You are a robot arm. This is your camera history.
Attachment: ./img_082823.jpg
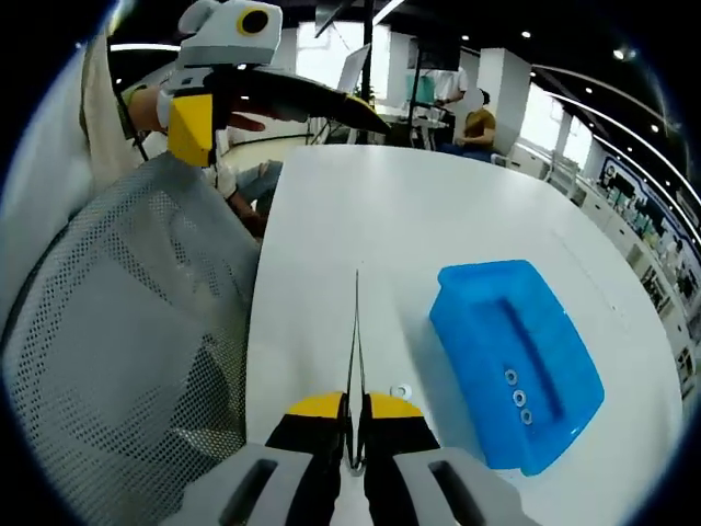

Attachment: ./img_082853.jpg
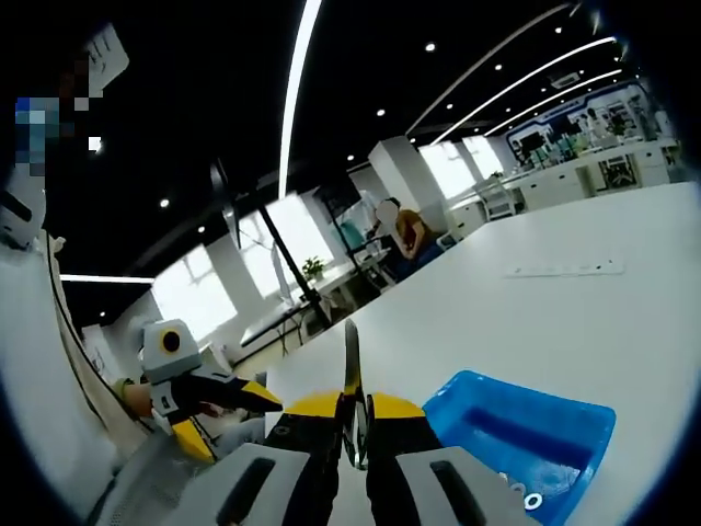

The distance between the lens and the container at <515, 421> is 14 cm.
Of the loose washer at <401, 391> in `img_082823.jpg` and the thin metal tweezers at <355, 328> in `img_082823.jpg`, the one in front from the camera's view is the loose washer.
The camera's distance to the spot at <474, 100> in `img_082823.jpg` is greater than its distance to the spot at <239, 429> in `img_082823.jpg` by 130 cm.
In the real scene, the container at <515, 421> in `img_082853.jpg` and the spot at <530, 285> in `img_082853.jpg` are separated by 30 cm, point to point.
